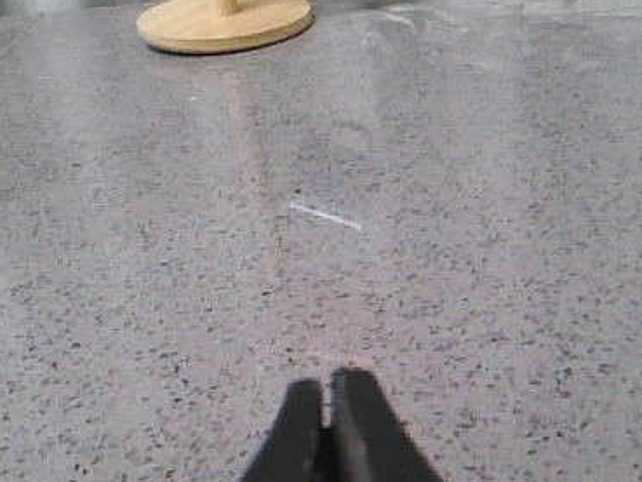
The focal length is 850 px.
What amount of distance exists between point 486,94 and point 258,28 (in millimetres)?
198

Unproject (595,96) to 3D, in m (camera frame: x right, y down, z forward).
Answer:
(0.140, -0.074, 0.435)

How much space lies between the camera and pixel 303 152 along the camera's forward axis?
41.1 cm

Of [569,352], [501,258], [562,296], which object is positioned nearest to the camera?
[569,352]

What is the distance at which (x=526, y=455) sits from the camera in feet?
0.726

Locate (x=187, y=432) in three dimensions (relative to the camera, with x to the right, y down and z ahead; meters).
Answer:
(-0.037, 0.053, 0.243)

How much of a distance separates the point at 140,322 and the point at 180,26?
0.357 meters

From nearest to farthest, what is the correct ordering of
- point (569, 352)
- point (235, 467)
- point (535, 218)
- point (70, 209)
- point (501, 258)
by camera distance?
1. point (235, 467)
2. point (569, 352)
3. point (501, 258)
4. point (535, 218)
5. point (70, 209)

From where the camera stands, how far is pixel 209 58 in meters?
0.577

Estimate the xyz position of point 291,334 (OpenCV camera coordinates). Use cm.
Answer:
(-1.0, 3.0, 27.8)

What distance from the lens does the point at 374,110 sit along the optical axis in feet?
1.490

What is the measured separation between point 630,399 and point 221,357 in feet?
0.397

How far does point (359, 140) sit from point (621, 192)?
132 mm

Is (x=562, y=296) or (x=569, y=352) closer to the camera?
(x=569, y=352)

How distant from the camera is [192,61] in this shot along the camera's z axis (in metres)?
0.572

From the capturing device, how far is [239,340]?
11.00 inches

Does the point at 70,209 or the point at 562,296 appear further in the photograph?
the point at 70,209

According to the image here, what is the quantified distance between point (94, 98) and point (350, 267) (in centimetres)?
27.5

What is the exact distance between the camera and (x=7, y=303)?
1.039 feet

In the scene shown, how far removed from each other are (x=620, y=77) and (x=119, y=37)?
1.235 feet

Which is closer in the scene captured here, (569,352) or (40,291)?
(569,352)

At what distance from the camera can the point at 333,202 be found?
1.182 ft

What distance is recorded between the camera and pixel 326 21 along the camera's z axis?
2.059 ft
